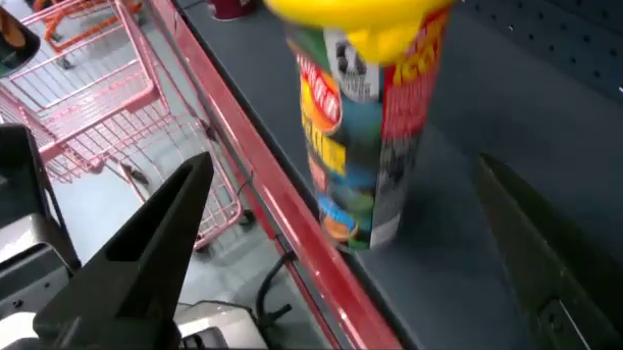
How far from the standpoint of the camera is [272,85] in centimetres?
39.0

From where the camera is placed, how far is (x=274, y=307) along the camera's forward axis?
1.178 m

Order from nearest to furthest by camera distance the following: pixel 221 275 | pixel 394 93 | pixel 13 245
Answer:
1. pixel 394 93
2. pixel 13 245
3. pixel 221 275

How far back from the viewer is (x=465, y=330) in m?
0.226

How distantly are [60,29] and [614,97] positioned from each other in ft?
10.495

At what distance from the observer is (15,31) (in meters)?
0.409

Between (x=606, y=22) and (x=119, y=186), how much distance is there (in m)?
1.738

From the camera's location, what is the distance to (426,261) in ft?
0.833

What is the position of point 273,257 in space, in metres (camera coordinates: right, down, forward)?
(-0.138, 0.308, 1.258)

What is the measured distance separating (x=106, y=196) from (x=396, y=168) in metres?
1.728

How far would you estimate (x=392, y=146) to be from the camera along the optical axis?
15.4 cm

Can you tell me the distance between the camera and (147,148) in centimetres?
159.9

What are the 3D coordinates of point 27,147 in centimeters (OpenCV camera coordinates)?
(-45.2, -4.4, 54.1)

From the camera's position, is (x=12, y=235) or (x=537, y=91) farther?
(x=12, y=235)

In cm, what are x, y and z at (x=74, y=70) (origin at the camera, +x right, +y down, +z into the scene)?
(-153.1, -67.5, 219.8)

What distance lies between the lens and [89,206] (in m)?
1.580

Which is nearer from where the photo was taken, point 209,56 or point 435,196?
point 435,196

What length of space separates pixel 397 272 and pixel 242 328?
85.8 centimetres

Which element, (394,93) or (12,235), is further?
(12,235)

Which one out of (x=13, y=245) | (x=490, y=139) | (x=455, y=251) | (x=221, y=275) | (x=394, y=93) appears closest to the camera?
(x=394, y=93)

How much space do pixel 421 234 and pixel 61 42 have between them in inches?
118.66

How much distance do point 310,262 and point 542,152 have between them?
227 millimetres

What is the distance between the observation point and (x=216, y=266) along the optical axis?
1.304 m
